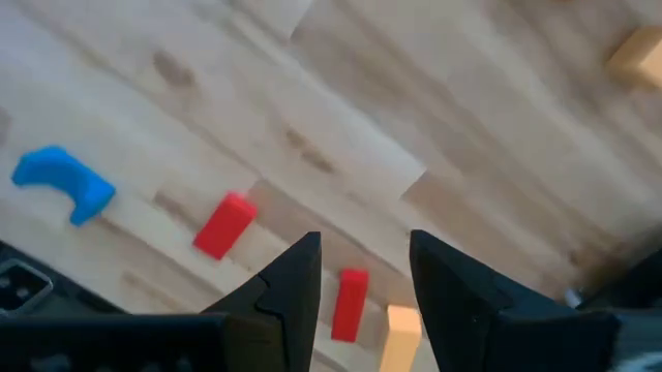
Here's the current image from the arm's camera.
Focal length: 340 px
1. Taking leftward in the camera view as positive, is the sideways position of the orange block seen at x=405, y=330 minus that of the gripper positive or negative?
Negative.
2. If the small blue block seen at x=47, y=166 and the orange block seen at x=405, y=330 were packed into a tray keeping their left-to-right order from the photo, which end would the small blue block seen at x=47, y=166 go in, left or right?
Left.
3. If you scanned the image starting at its right edge, which would you reach last, the small blue block seen at x=47, y=166 or the red block seen at x=235, y=213?
The small blue block.
